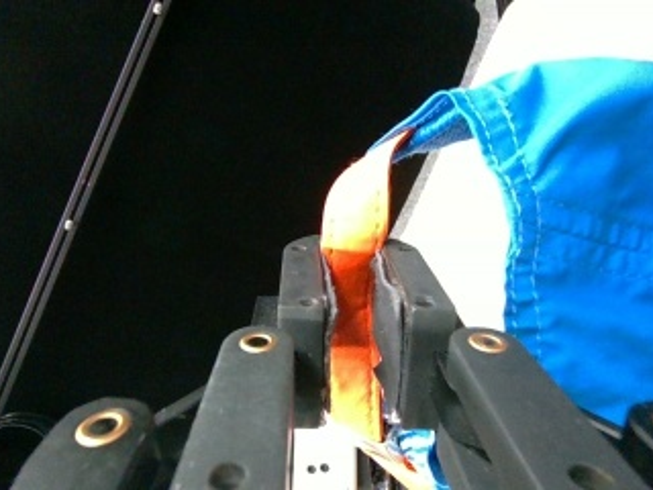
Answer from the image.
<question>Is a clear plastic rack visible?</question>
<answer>Nope</answer>
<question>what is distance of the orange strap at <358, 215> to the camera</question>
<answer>Approximately 111 mm.</answer>
